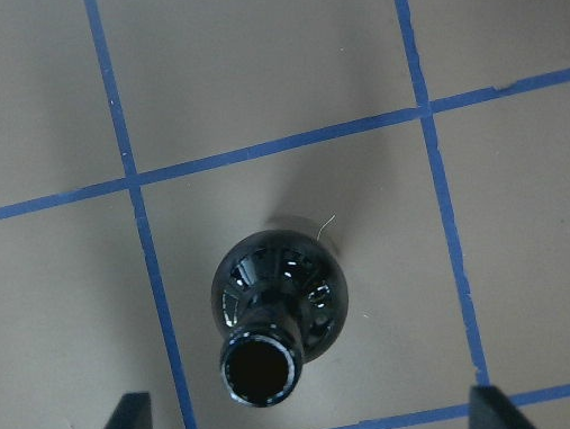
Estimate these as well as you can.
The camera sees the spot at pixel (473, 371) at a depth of 41.6 cm.
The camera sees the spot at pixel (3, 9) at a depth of 42.2 cm.
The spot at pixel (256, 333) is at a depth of 17.8 cm.
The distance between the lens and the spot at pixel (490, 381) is 41.6 cm.
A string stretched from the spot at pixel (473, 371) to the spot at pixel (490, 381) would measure 1.5 cm.
